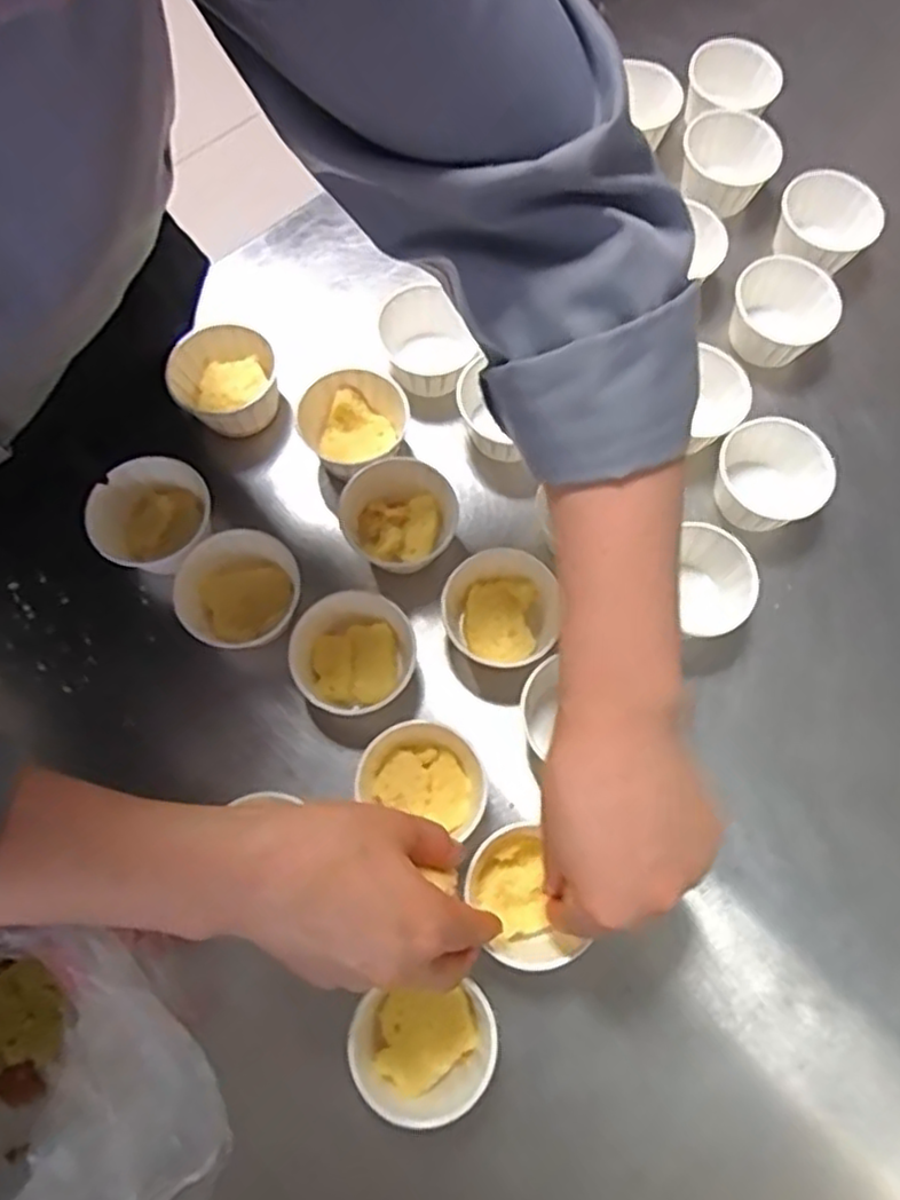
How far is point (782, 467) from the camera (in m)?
0.445
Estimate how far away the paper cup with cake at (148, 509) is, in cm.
45.0
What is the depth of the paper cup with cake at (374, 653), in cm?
42.6
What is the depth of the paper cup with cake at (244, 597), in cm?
43.4
